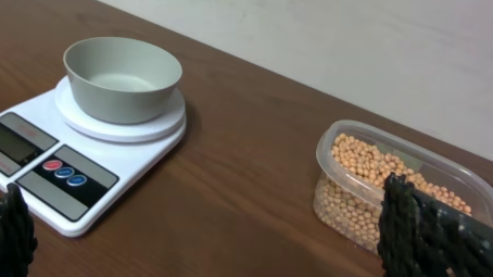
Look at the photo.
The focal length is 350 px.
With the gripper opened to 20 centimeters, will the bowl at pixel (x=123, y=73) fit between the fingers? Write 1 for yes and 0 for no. 1
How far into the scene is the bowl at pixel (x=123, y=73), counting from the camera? ~41.5 centimeters
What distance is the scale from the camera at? ~32.1 centimeters
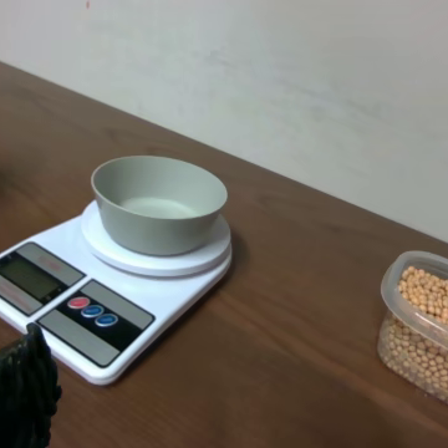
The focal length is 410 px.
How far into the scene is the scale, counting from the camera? ~32.1 centimeters
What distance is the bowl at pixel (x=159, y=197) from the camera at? ~41.6 centimeters
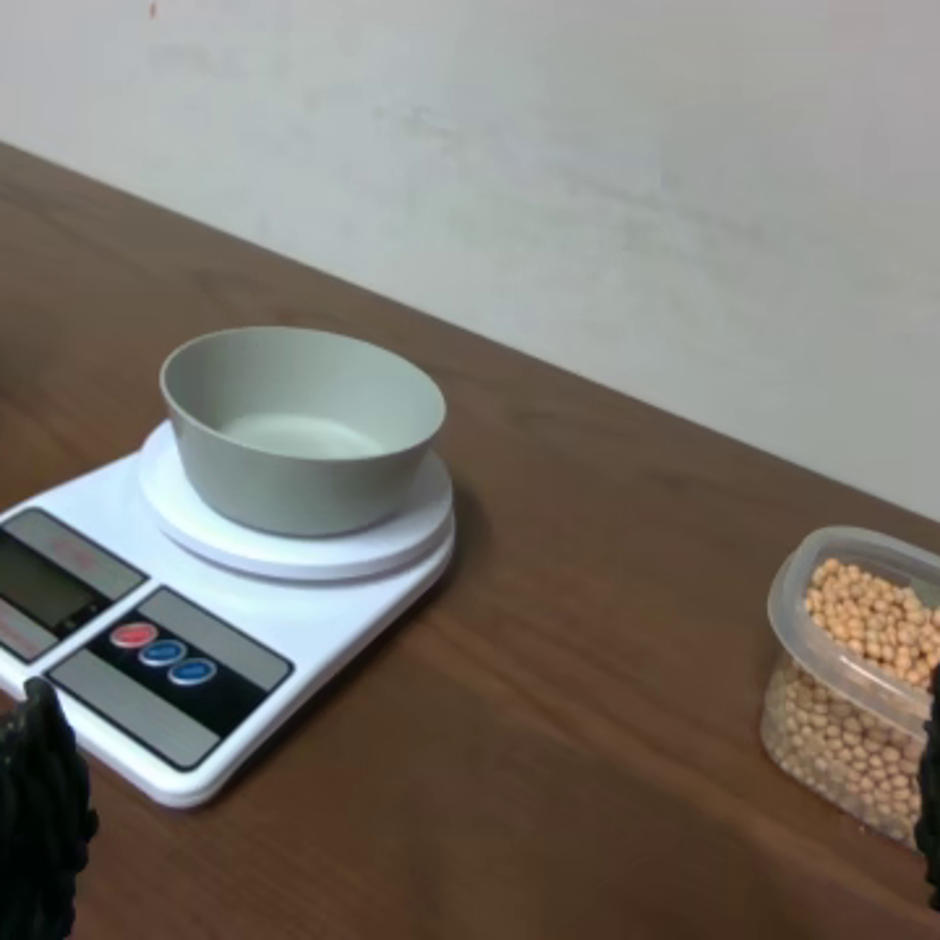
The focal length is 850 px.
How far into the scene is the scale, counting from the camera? ~32.1 centimeters
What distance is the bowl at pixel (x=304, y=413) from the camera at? ~41.5 centimeters
